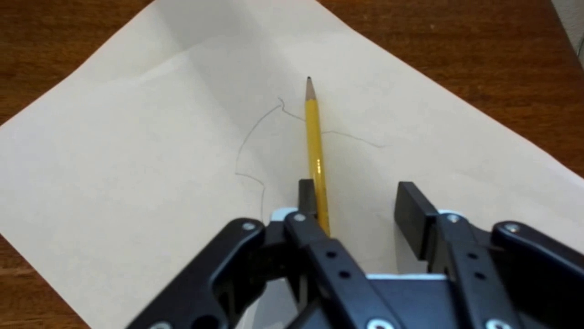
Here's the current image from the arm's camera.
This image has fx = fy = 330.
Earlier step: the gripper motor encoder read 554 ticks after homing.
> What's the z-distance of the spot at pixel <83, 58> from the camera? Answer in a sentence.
From the lens, the spot at pixel <83, 58> is about 20.4 cm away.
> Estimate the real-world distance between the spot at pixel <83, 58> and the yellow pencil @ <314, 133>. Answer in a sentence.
The spot at pixel <83, 58> and the yellow pencil @ <314, 133> are 14.8 cm apart.
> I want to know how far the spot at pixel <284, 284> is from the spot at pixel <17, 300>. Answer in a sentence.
Measured point to point, the spot at pixel <284, 284> and the spot at pixel <17, 300> are 12.3 cm apart.
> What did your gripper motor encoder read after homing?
554 ticks
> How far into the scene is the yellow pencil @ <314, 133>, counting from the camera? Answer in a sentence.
The z-distance from the camera to the yellow pencil @ <314, 133> is 18.8 cm.
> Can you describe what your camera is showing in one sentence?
A yellow pencil is next to the black gripper fingers, over a white sheet of paper with thin curved lines drawn on it, on a brown wooden surface.
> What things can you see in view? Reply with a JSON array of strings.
["yellow pencil", "white sheet of paper", "thin drawn lines", "brown wooden surface", "black gripper fingers"]
